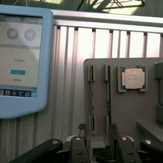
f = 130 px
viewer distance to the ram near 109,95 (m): 0.280
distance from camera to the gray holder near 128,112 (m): 0.293
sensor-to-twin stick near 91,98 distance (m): 0.282
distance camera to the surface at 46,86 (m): 0.272
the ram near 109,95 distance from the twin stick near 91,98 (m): 0.037
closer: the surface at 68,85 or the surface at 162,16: surface at 68,85
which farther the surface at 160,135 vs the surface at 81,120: surface at 81,120
